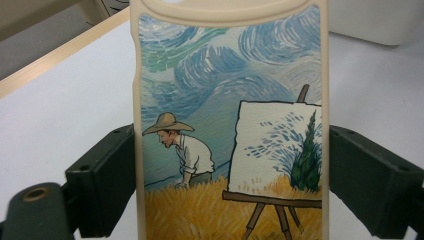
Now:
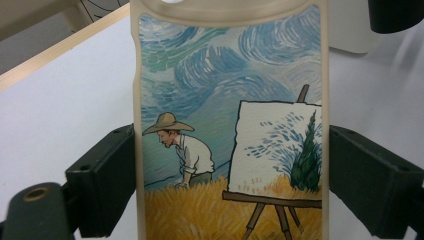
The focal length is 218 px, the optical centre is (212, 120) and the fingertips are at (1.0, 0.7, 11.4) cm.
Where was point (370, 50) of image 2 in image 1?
[402, 42]
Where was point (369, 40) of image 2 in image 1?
[401, 31]
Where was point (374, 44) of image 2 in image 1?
[408, 36]
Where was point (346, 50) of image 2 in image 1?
[376, 42]
